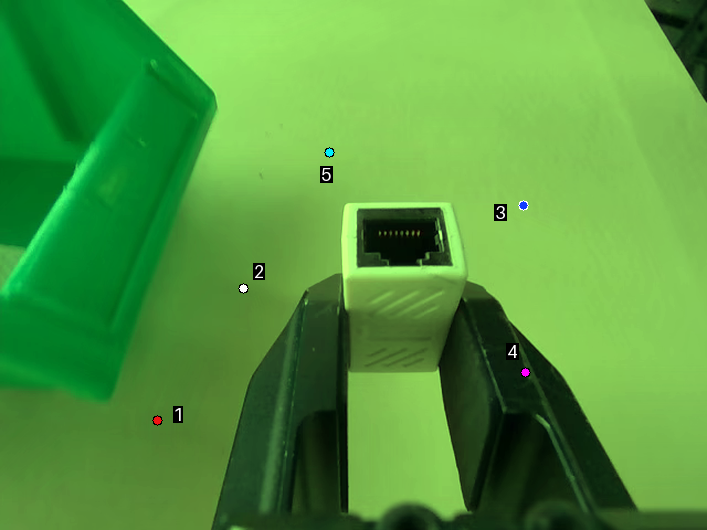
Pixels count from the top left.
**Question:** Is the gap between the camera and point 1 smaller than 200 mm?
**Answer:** yes

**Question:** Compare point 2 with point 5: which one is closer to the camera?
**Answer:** point 2

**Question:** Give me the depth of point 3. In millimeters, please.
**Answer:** 181

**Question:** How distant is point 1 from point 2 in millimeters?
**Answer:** 47

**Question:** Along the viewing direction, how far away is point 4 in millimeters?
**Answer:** 65

